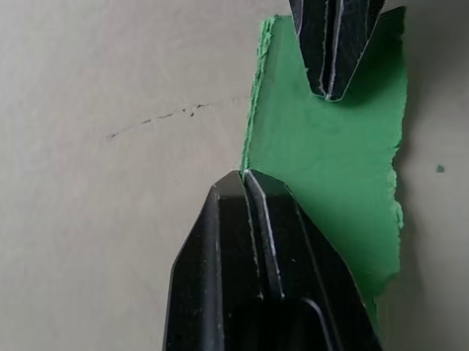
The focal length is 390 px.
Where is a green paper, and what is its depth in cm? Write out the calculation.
Position in the image: (330, 150)
Edge pixels: (244, 151), (393, 157)
Size in pixels = sqrt((393 - 244)^2 + (157 - 151)^2) = 149 px
Actual size: about 3.9 cm
Distance from the camera = focal length * actual size / size in pixels = 390 * 3.9 / 149 = 10.2 cm
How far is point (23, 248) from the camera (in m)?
0.108
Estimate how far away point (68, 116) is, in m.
0.124
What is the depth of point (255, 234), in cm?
7.1
